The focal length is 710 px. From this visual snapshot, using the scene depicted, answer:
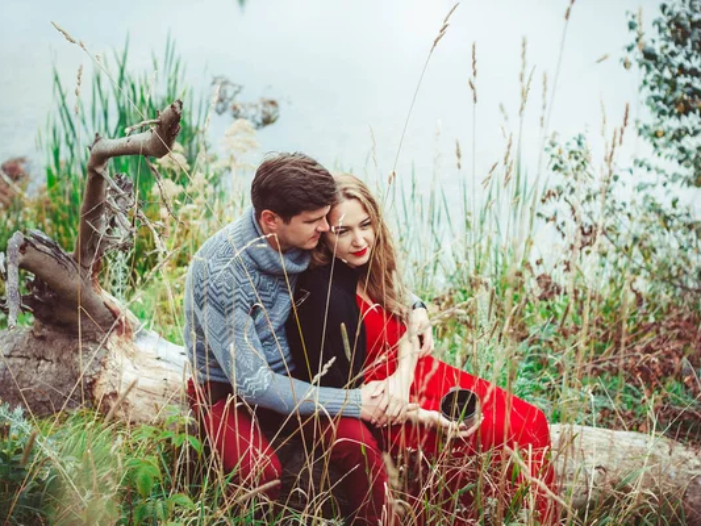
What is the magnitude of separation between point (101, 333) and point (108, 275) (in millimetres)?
1376

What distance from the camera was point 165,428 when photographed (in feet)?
7.77

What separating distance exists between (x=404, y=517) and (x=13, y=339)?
1698 mm

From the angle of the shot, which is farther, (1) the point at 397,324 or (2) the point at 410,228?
(2) the point at 410,228

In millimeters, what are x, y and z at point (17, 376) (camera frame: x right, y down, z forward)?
(-1257, 430, 2689)

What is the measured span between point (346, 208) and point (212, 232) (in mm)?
2302

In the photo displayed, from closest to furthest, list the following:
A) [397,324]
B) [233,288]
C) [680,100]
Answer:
[233,288]
[397,324]
[680,100]

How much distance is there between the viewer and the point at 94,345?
274 centimetres

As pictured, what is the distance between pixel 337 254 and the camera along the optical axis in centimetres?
239

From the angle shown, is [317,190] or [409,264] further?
[409,264]

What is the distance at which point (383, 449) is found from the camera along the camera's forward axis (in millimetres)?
2235

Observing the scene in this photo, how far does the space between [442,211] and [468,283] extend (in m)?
0.56

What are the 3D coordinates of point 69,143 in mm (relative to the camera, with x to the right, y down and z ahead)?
(-2040, -863, 5163)

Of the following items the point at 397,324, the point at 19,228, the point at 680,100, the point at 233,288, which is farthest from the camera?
the point at 19,228

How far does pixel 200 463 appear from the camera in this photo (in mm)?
2270

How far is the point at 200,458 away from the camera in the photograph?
225cm

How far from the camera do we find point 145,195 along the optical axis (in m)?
5.08

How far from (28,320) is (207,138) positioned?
191 cm

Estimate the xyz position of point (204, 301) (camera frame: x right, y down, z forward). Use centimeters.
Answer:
(-43, 12, 212)

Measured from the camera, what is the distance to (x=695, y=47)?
12.4ft

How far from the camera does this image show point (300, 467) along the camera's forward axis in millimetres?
2360

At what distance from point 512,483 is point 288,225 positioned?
3.32 feet

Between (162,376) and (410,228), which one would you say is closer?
(162,376)
